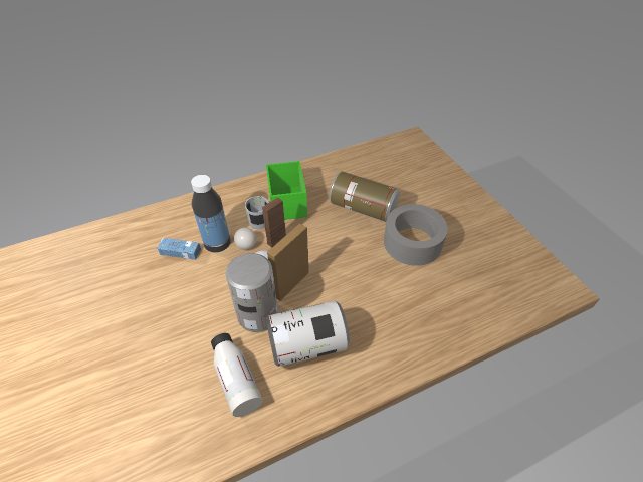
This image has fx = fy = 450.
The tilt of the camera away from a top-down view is 41 deg.
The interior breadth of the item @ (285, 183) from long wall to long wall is 61 millimeters.
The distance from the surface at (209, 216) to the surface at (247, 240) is 83 millimeters.
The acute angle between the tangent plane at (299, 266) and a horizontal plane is 90 deg.
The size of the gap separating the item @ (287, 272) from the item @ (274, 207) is 74 millimeters.
